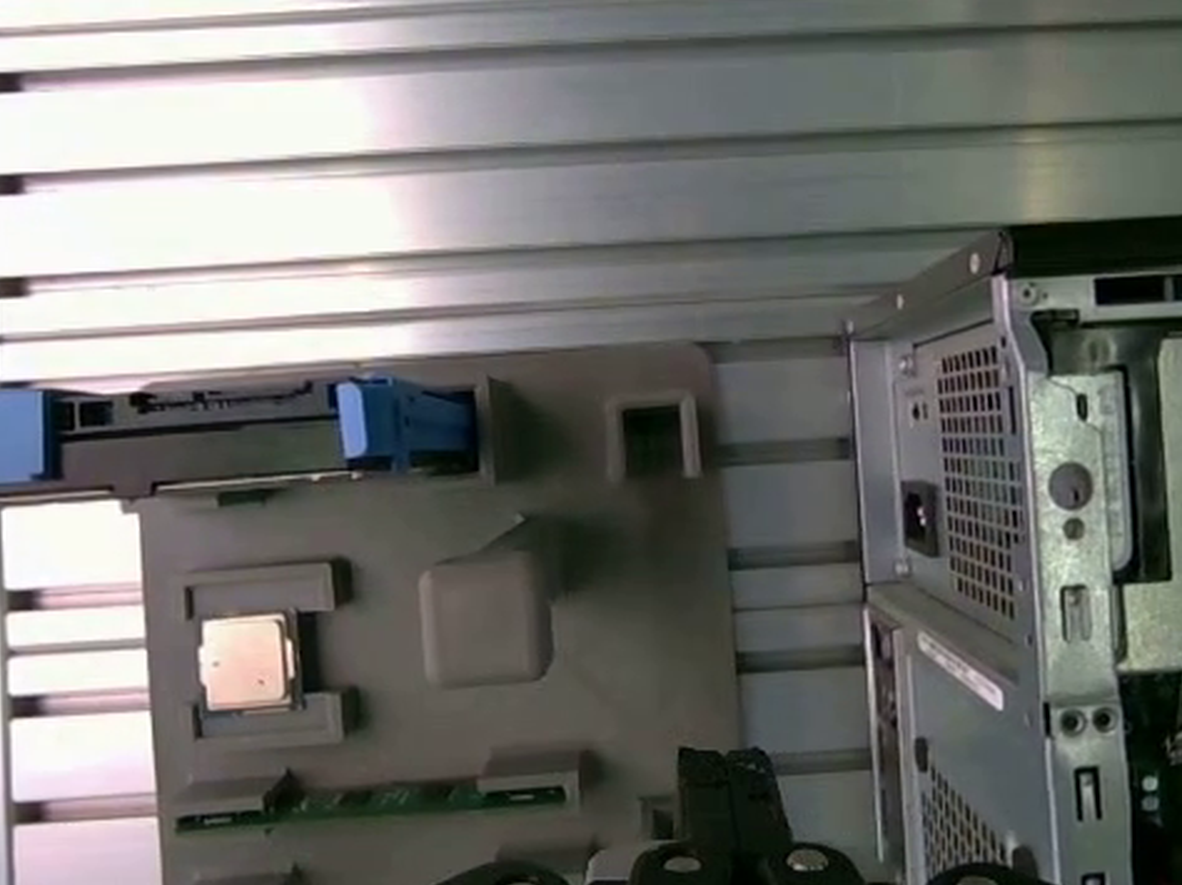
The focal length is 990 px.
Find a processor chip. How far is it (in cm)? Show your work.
Position in the image: (245, 654)
Endpoints: (200, 661), (295, 661)
Size in the image = 295 - 200 = 95 px
Real size: about 3.4 cm
Depth = focal length * real size / size in the image = 990 * 3.4 / 95 = 35.4 cm
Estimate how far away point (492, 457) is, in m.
0.33
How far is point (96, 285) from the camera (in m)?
0.38
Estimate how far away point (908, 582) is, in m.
0.35
